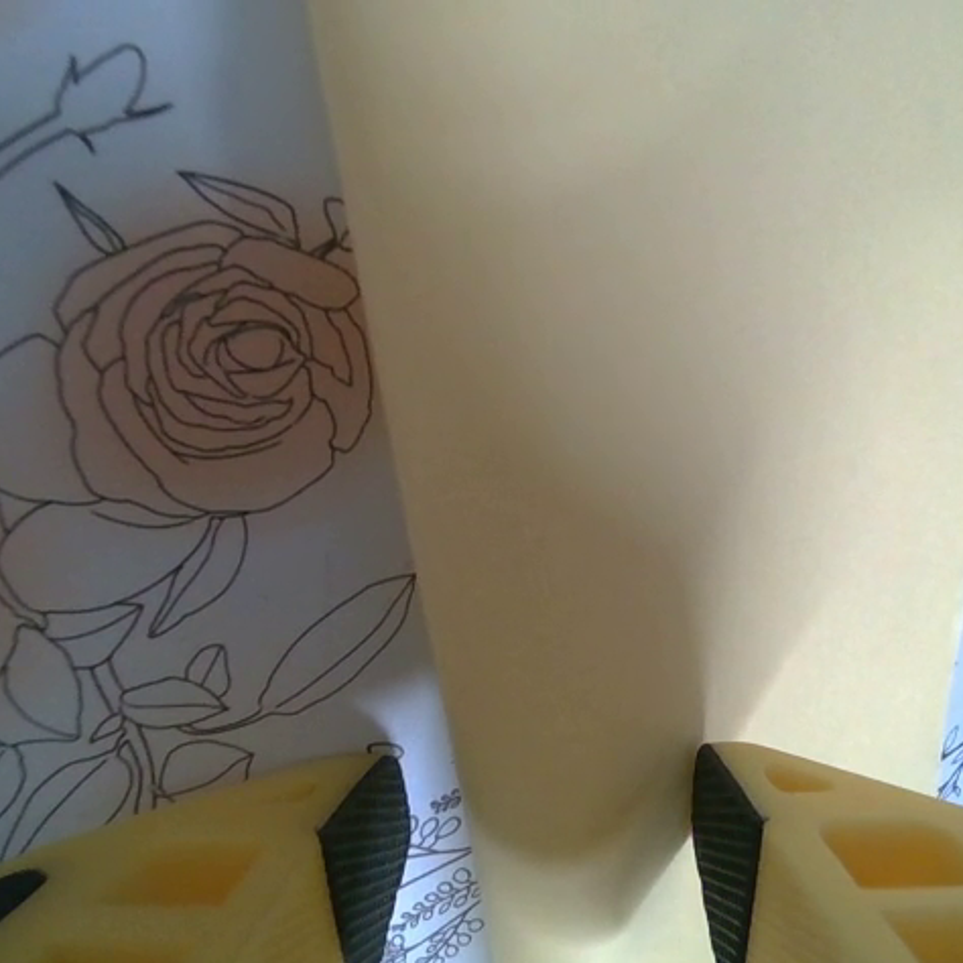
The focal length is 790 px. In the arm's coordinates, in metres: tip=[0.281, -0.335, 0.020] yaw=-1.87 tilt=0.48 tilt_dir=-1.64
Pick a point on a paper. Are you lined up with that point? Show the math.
Paper: pixel (143, 580)
Going straight down, the gripper lands at: (523, 754)
Offset right in the picture ≈ -0.038 m
Offset up in the picture ≈ 0.032 m
Picture right, in the arm's axes = (cos(yaw), sin(yaw)) = (cos(-1.87), sin(-1.87)) = (-0.295, -0.956)
Picture up, in the arm's axes = (-sin(yaw), cos(yaw)) = (0.956, -0.295)
Move = offset right × picture right + offset up × picture up = -0.038 × (-0.295, -0.956) + 0.032 × (0.956, -0.295) = (0.042, 0.027) m
Goal = tip + move = (0.281, -0.335) + (0.042, 0.027) = (0.323, -0.308) m
Length of the move = √(0.042² + 0.027²) = 0.050 m
Lined up (within 0.02 m)? 0.050 ≥ 0.02, so no
